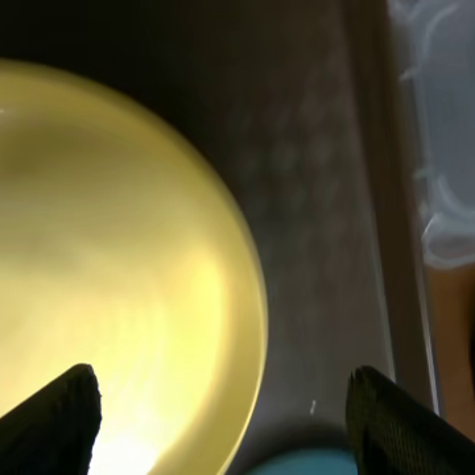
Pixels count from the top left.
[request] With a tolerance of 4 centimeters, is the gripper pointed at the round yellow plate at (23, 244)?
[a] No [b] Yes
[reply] a
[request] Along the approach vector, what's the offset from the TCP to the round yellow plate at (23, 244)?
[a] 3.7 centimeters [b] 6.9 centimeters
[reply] b
